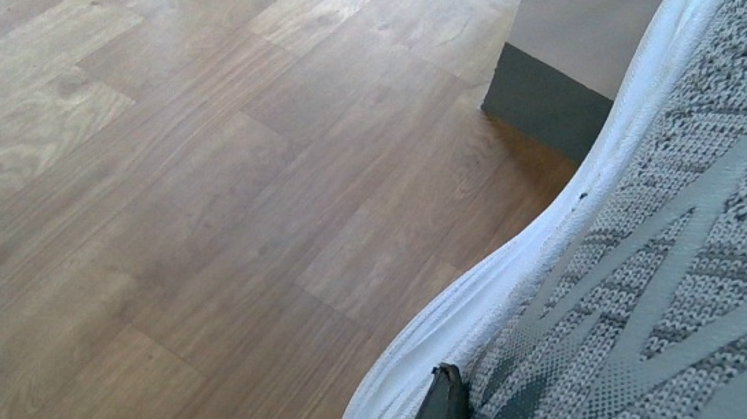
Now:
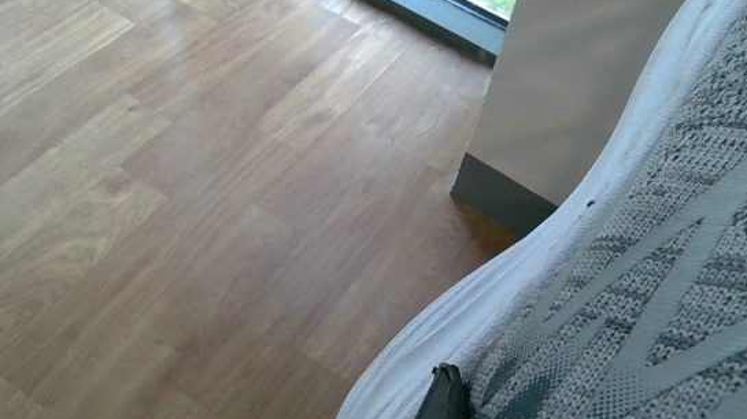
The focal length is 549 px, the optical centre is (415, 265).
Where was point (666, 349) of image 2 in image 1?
on the gripper
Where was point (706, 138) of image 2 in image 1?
moved
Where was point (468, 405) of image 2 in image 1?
on the gripper
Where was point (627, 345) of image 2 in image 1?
on the gripper
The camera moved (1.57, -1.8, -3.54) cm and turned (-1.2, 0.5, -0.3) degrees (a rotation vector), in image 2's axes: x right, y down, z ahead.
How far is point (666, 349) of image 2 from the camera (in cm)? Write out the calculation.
In image 1: it moves with the camera, so can't triangulate
Estimated depth ≈ 6.5 cm
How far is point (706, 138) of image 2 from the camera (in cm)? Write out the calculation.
In image 1: it moved, so can't triangulate
Estimated depth ≈ 9.4 cm
